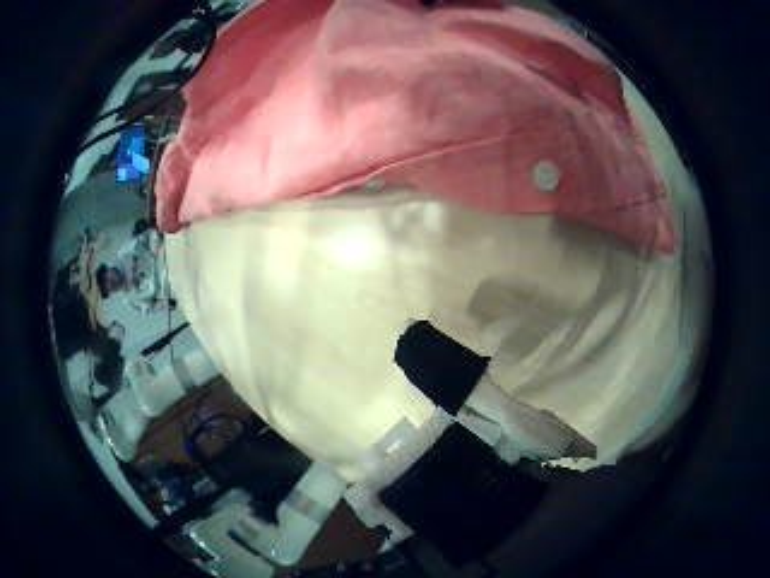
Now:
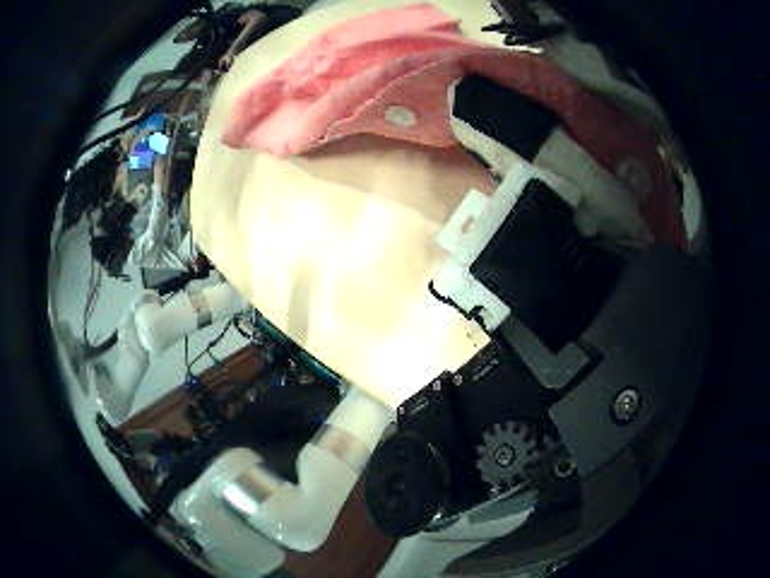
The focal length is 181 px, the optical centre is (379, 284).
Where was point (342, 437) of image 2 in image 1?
[308, 501]
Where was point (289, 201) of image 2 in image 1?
[232, 329]
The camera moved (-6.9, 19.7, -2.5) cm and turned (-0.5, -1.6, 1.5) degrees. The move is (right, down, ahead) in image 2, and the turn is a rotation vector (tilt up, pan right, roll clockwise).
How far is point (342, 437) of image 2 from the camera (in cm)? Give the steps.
Match in image 1: (308, 501)
Lens distortion: too large to triangulate
Estimated depth ≈ 21.9 cm
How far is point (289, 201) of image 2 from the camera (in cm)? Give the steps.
Match in image 1: (232, 329)
Lens distortion: too large to triangulate
Estimated depth ≈ 24.6 cm
